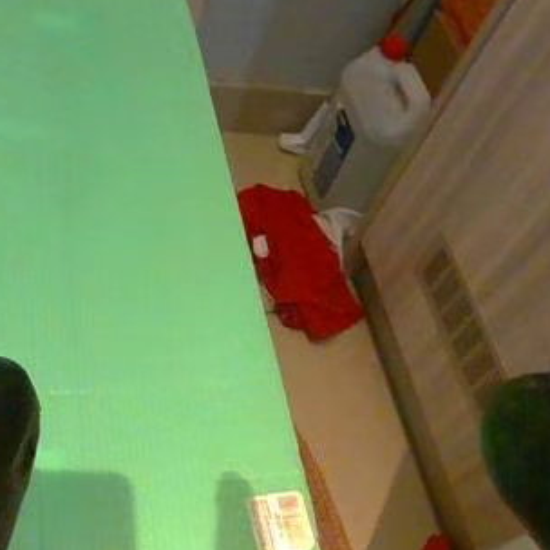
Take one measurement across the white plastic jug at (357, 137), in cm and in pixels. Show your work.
True size ≈ 22.4 cm
Opposite edges: (315, 206), (404, 62)
Size in pixels = √((404 - 315)² + (206 - 62)²) = 169 px
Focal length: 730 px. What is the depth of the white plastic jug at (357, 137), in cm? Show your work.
Depth = focal length · true size / size in pixels = 730 · 22.4 / 169 = 96.8 cm
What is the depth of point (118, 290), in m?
0.318
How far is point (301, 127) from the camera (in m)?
1.141
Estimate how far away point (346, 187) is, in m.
1.012
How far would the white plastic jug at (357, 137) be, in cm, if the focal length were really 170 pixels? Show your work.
Depth = focal length · true size / size in pixels = 170 · 22.4 / 169 = 22.5 cm
